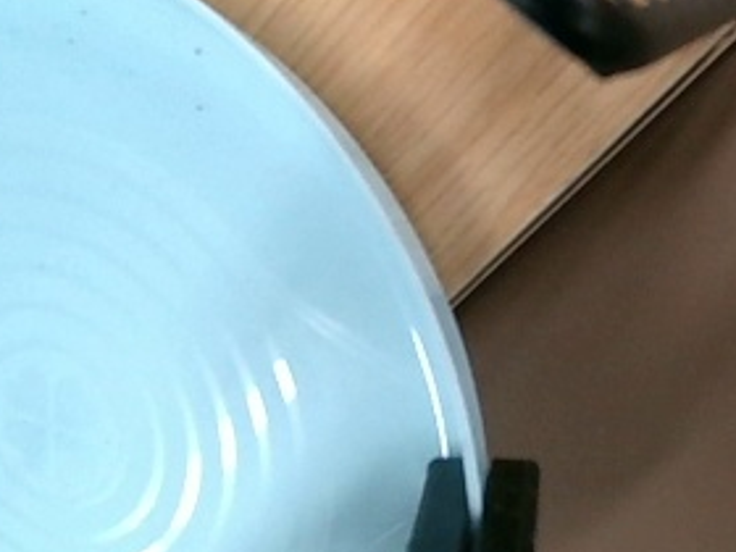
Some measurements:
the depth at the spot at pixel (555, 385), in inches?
I'd say 13.5 inches.

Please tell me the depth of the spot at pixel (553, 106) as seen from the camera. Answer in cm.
It's about 14.9 centimetres away.

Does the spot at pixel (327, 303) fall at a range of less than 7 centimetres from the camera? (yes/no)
No

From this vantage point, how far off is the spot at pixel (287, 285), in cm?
Approximately 17.8 centimetres.

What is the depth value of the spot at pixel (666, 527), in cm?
Around 34.1 centimetres.

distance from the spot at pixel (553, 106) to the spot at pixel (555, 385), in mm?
Around 207 millimetres.

